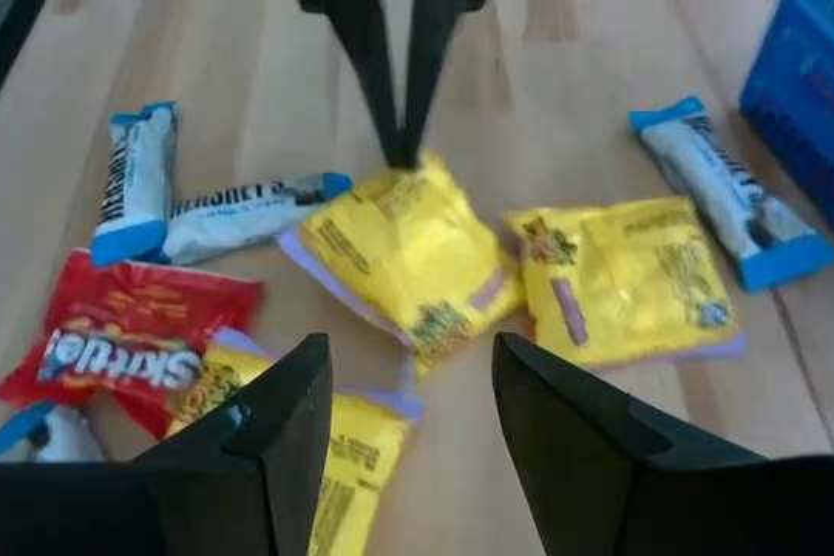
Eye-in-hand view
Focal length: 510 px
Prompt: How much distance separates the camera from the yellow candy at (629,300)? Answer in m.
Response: 0.175 metres

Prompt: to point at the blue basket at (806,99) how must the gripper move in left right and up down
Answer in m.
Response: Right: 0.159 metres, then up: 0.051 metres

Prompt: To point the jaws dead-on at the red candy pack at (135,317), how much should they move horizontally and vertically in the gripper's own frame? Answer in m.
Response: Left: 0.102 metres, then down: 0.026 metres

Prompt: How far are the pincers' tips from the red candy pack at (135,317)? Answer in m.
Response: 0.130 metres

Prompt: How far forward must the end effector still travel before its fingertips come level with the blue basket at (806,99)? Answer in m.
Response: 0.112 metres

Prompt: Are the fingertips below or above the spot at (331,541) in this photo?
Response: Above

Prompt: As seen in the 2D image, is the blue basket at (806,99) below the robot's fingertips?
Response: No

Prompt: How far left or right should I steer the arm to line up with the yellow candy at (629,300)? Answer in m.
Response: Right: 0.077 metres

